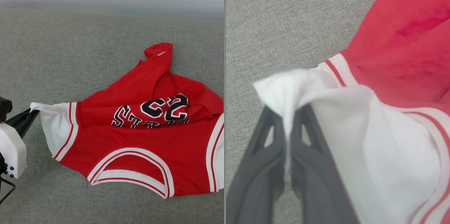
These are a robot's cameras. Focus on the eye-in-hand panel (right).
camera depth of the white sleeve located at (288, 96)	9 centimetres
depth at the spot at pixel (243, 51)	22 centimetres
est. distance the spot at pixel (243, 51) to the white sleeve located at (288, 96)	14 centimetres
